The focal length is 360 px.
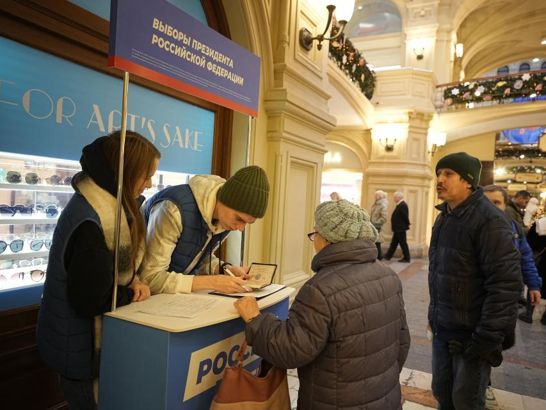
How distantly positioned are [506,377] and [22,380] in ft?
12.1

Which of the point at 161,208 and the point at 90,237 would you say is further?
the point at 161,208

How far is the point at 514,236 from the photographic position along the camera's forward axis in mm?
2123

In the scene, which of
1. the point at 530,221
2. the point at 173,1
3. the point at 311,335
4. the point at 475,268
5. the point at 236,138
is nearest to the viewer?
the point at 311,335

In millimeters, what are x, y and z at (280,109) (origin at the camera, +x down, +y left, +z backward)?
(-936, -77, -3521)

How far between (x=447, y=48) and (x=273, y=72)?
10.1 metres

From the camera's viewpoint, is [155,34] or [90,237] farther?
[155,34]

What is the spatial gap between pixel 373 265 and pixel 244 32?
2792 mm

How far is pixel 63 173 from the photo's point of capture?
2.18m

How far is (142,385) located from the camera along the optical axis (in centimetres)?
137

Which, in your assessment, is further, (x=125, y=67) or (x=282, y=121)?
(x=282, y=121)

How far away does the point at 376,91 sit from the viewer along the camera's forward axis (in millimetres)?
10214

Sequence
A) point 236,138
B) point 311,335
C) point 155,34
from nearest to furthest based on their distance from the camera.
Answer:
point 311,335 → point 155,34 → point 236,138

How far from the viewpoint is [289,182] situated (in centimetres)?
381

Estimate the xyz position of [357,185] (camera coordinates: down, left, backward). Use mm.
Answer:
(-629, -2723, -11511)

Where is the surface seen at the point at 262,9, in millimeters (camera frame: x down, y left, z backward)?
(-1833, 101, -3388)

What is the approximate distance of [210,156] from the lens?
3.40 metres

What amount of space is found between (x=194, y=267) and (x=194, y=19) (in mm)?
1238

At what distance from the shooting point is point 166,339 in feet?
4.28

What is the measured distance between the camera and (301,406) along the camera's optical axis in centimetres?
142

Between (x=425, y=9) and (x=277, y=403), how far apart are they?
41.9 ft

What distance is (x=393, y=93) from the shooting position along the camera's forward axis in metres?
10.1

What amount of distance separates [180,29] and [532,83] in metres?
11.7
